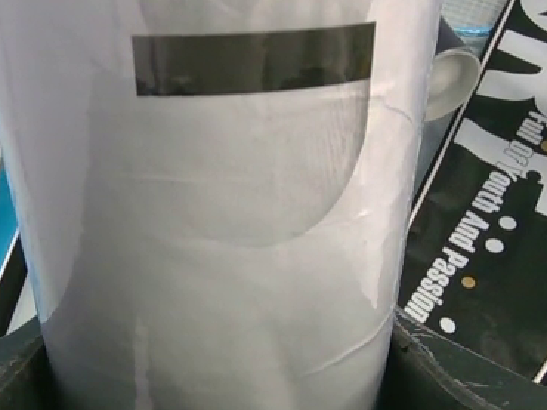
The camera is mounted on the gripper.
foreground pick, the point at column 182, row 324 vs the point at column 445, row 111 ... point at column 182, row 324
